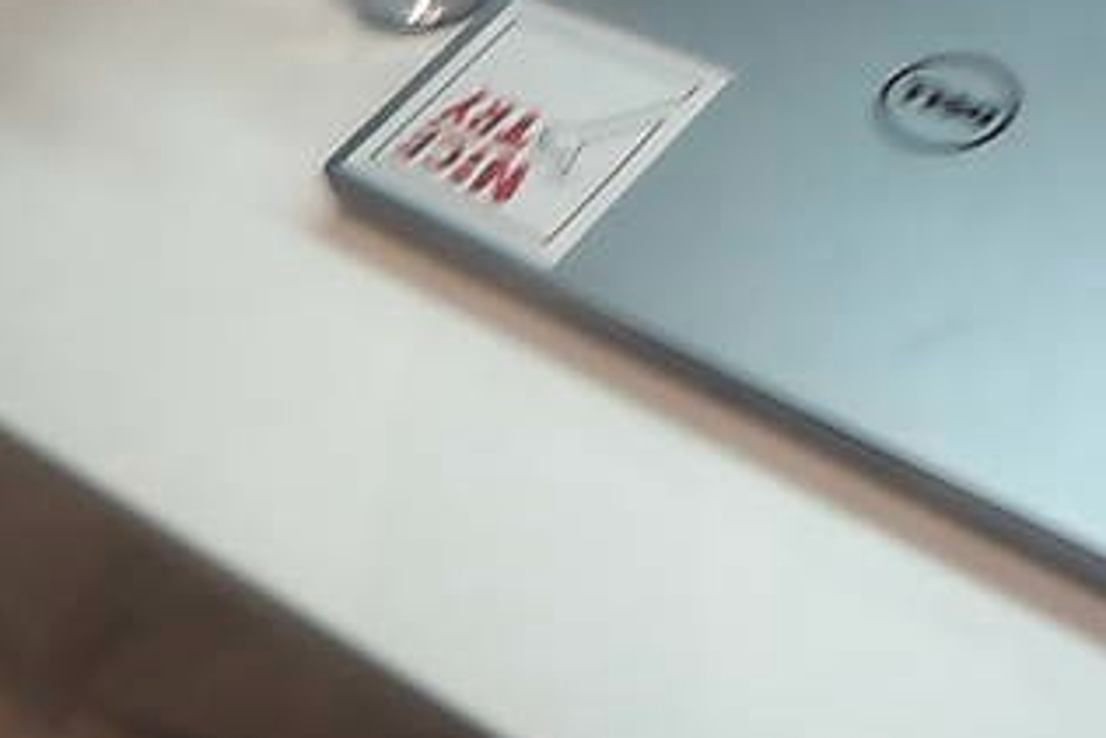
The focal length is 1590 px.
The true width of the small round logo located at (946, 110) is 4.1 centimeters.
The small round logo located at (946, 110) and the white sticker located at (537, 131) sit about 12.5 centimeters from each other.
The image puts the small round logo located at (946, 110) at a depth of 47.0 centimeters.
